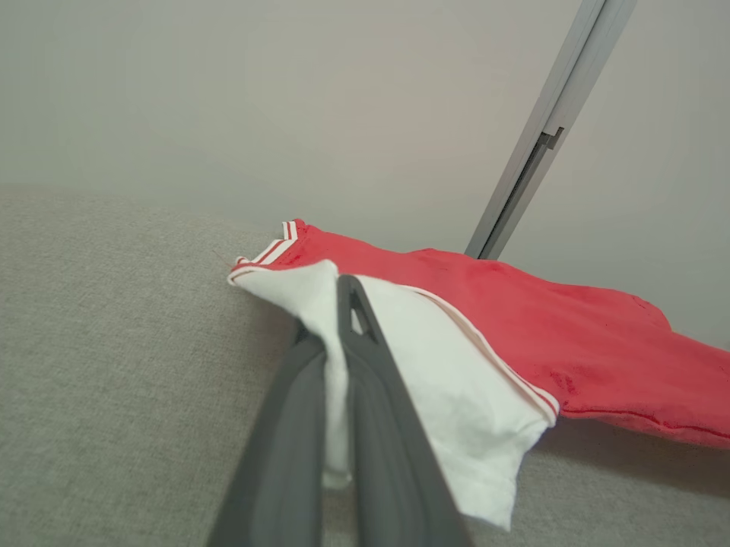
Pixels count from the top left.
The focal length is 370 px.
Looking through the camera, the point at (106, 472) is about 14.7 cm away.
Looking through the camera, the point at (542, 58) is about 54.2 cm away.
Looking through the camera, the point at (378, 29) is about 52.4 cm away.
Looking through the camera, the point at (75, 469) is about 14.5 cm away.
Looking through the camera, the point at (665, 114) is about 57.7 cm away.
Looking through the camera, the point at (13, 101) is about 58.1 cm away.
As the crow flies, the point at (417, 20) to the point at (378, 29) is 5.7 cm.
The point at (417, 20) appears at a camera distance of 51.9 cm.
